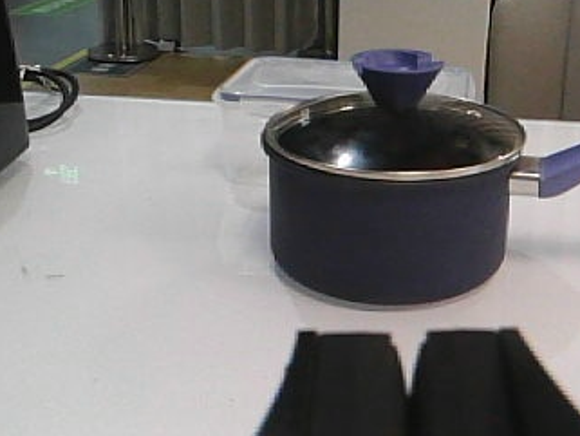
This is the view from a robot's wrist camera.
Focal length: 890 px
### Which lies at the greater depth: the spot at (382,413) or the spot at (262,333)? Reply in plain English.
Between the spot at (382,413) and the spot at (262,333), the more distant from the lens is the spot at (262,333).

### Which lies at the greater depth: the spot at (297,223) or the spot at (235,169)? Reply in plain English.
Between the spot at (297,223) and the spot at (235,169), the more distant from the lens is the spot at (235,169).

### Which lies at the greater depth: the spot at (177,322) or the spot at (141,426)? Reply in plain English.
Between the spot at (177,322) and the spot at (141,426), the more distant from the lens is the spot at (177,322).

